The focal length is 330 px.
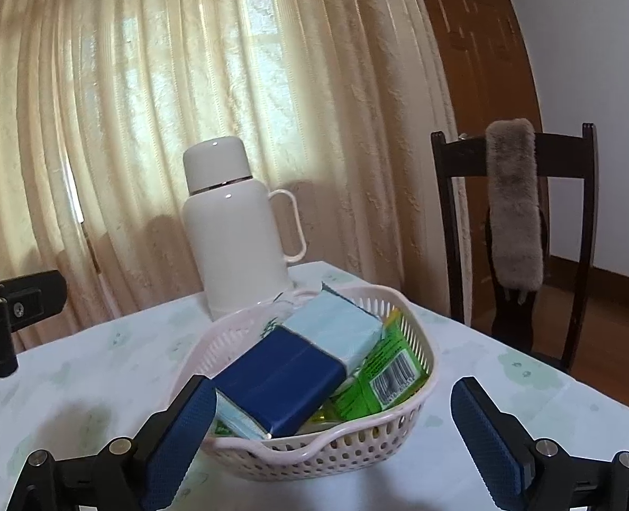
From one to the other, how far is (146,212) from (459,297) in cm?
92.5

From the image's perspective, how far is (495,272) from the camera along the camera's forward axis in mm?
649

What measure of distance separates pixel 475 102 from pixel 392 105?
24.87 inches

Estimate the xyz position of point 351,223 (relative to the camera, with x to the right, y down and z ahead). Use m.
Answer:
(0.123, -0.109, 1.102)

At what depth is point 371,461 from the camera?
155 millimetres

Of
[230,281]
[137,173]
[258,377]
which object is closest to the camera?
[258,377]

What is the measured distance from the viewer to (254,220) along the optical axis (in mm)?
394

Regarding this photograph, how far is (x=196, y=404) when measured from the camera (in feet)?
0.30

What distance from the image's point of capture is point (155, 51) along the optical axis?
734 mm

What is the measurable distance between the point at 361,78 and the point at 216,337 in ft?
3.35

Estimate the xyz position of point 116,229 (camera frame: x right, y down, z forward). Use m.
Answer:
(-0.528, -0.081, 0.752)

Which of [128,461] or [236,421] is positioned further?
[236,421]

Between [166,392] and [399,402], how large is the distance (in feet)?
0.81

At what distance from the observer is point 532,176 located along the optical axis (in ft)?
1.76

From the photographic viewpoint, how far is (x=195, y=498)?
16.3 cm

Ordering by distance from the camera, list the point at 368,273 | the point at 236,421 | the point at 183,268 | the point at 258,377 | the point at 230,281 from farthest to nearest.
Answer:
the point at 368,273, the point at 183,268, the point at 230,281, the point at 258,377, the point at 236,421

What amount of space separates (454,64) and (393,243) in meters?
0.96

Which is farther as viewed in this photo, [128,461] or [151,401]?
[151,401]

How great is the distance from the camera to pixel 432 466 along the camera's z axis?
0.518 ft

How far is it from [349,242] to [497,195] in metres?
0.59

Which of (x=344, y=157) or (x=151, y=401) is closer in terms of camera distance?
(x=151, y=401)

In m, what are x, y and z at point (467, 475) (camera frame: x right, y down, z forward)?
(0.089, 0.127, 0.143)

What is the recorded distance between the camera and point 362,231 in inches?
44.71
